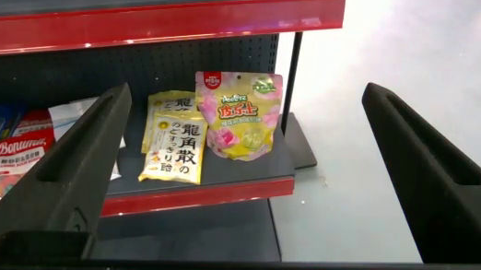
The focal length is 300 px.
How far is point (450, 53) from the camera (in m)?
1.838
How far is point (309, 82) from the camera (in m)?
1.680
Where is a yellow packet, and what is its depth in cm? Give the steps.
Pixel: (177, 146)
Opposite edges: (151, 143), (203, 150)
Apparent size = sqrt((203 - 151)^2 + (150 - 143)^2) = 52 px
Physical size ≈ 12.0 cm
Distance from the camera = focal length * physical size / apparent size = 300 * 12.0 / 52 = 69.2 cm
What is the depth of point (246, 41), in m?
0.769
